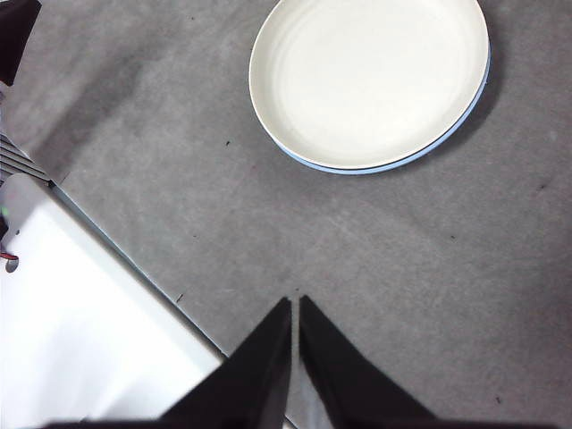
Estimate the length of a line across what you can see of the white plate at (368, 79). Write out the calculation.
Physical span ≈ 20.1 cm
Opposite edges: (249, 87), (483, 87)
Apparent span = 483 − 249 = 234 px
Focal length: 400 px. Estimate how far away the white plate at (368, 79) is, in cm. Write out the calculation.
Depth = focal length × physical span / apparent span = 400 × 20.1 / 234 = 34.4 cm
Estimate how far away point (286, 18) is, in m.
0.411
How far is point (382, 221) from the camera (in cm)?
33.1
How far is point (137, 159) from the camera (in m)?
0.440
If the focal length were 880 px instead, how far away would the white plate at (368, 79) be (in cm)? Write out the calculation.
Depth = focal length × physical span / apparent span = 880 × 20.1 / 234 = 75.6 cm
